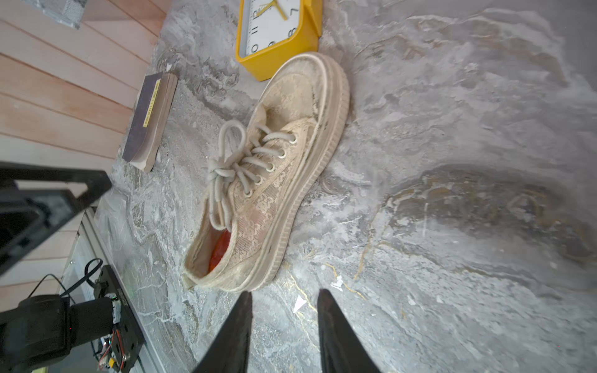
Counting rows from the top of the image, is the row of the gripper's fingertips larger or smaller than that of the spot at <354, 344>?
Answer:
smaller
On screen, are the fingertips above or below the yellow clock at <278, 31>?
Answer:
below
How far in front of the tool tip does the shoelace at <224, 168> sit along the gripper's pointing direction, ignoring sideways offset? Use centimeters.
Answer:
10.7 centimeters
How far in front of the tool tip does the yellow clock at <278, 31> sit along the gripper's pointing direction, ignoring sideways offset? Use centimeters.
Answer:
23.5 centimeters
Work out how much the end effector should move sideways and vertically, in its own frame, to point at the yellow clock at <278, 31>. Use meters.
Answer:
0.012 meters to the left, 0.128 meters up
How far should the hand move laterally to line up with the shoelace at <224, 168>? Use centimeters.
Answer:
5.6 centimeters to the left
